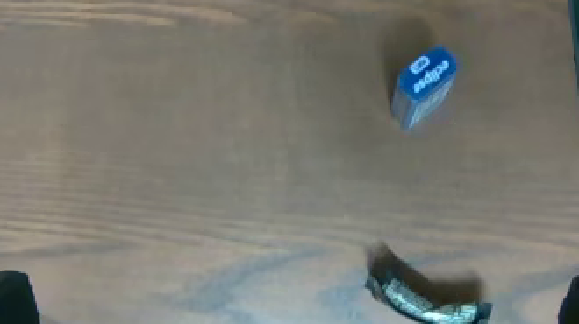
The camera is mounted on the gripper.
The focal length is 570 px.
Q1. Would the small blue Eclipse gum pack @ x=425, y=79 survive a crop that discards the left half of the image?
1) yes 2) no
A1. 1

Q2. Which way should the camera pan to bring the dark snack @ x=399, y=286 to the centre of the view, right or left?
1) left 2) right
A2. 2

